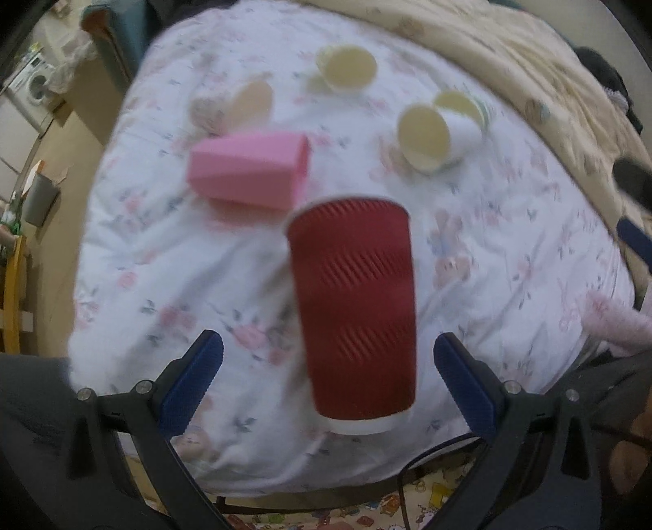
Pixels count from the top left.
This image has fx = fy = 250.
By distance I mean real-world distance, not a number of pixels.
range the spot at (241,319) to the spot at (489,334)	8.3 inches.
the spot at (540,242)/the spot at (241,319) closer to camera	The spot at (241,319).
closest to lens, the spot at (491,330) or the spot at (365,154)	The spot at (491,330).
the spot at (489,334) distance from lens	7.2 inches.
viewer distance to the spot at (212,241)	7.7 inches.
depth to the spot at (245,145)	6.6 inches.
